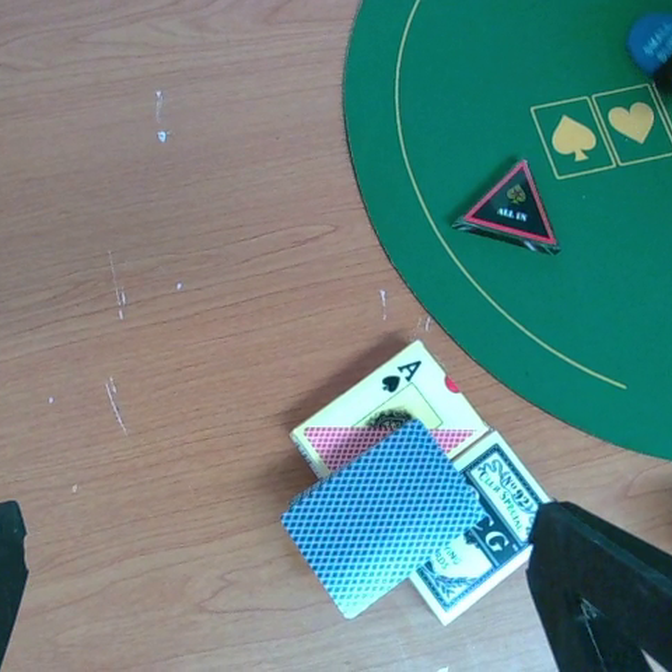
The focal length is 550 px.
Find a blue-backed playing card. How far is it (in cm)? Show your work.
Pixel: (373, 521)
Edge pixels: (311, 567), (451, 462)
Span in the image = √((451 - 311)² + (567 - 462)²) = 175 px
Physical span ≈ 9.1 cm
Depth = focal length × physical span / span in the image = 550 × 9.1 / 175 = 28.6 cm
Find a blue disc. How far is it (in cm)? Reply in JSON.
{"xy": [657, 35], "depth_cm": 38.4}
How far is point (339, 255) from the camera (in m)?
0.351
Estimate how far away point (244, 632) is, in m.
0.304
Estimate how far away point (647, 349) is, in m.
0.339
